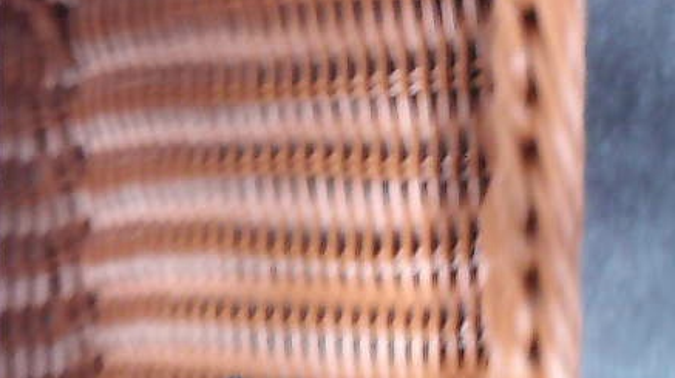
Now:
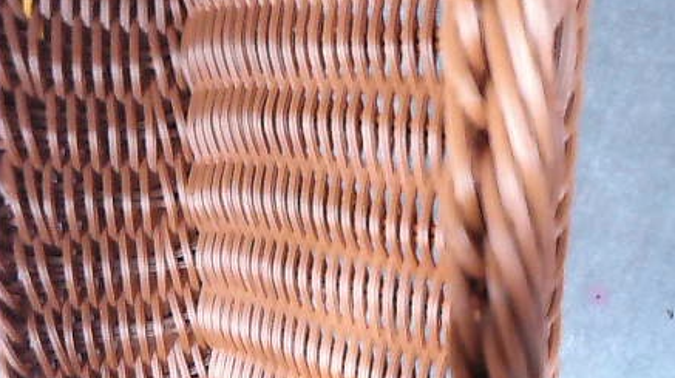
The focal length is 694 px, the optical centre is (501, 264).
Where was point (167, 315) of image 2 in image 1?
out of view
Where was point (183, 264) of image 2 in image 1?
out of view
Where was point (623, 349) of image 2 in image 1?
out of view
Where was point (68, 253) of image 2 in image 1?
out of view
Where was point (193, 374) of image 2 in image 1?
out of view
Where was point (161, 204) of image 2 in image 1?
out of view
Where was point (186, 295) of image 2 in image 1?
out of view
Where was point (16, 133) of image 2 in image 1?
out of view
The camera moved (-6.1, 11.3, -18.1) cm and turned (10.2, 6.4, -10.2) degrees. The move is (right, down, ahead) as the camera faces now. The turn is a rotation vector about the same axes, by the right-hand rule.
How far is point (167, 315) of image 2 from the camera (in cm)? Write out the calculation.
Same point in image 1: out of view, so can't triangulate
Depth by eye ≈ 24.4 cm
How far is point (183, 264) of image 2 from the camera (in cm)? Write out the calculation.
Same point in image 1: out of view, so can't triangulate
Depth by eye ≈ 24.4 cm
